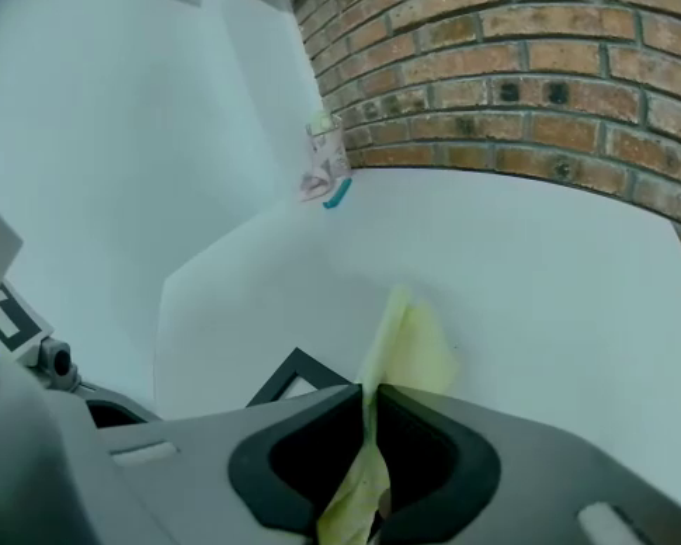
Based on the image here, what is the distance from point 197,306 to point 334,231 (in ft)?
0.772

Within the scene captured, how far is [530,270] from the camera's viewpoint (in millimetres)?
141

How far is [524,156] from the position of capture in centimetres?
25.7

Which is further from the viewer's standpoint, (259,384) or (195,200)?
(195,200)

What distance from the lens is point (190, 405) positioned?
0.159 meters

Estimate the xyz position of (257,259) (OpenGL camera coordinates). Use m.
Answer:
(-0.133, 0.022, -0.334)

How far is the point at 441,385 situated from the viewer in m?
0.114

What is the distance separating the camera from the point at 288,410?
0.074 metres

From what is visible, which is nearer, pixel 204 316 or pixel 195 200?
pixel 204 316

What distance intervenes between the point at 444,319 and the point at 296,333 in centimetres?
12.4

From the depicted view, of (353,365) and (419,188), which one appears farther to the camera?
(419,188)

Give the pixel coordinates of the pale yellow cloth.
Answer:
[403, 340]

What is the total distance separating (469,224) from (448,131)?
0.855 feet

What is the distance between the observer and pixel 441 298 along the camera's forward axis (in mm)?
156

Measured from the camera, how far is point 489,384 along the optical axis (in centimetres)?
9.6

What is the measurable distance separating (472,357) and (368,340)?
0.074 metres

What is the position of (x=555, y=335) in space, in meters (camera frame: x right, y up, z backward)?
(0.143, -0.041, -0.096)

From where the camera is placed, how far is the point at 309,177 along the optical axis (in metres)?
0.578
